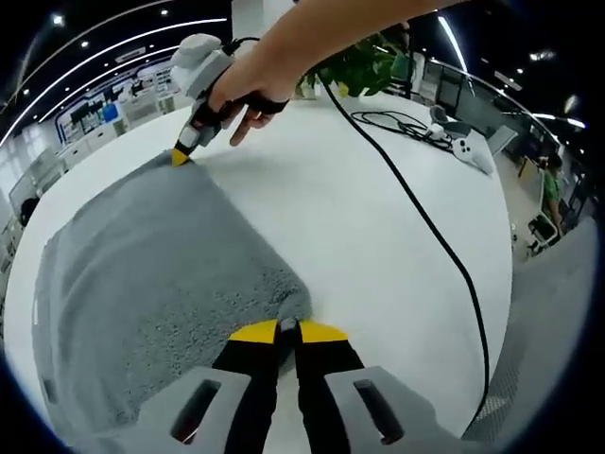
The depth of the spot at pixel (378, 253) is 6.5 inches.
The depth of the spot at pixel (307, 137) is 13.3 inches.
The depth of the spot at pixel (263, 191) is 8.7 inches.
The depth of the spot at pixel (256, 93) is 7.1 inches.
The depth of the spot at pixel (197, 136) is 7.8 inches.
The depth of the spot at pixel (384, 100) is 33.2 inches.
